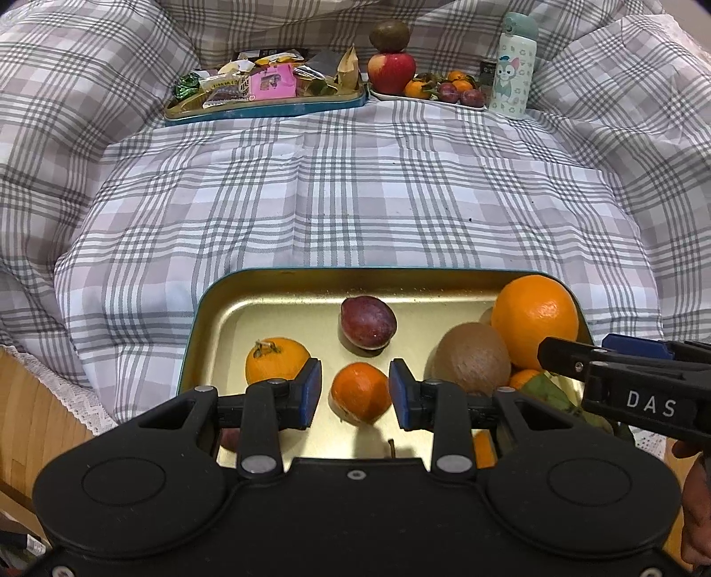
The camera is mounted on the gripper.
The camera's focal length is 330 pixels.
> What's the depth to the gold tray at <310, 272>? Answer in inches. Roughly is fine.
10
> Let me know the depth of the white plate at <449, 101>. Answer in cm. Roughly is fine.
44
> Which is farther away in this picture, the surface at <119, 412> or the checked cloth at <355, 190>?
checked cloth at <355, 190>
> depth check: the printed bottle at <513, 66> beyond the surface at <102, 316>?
Yes
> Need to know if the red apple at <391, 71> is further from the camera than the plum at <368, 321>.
Yes
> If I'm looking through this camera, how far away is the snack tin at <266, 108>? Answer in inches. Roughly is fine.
15
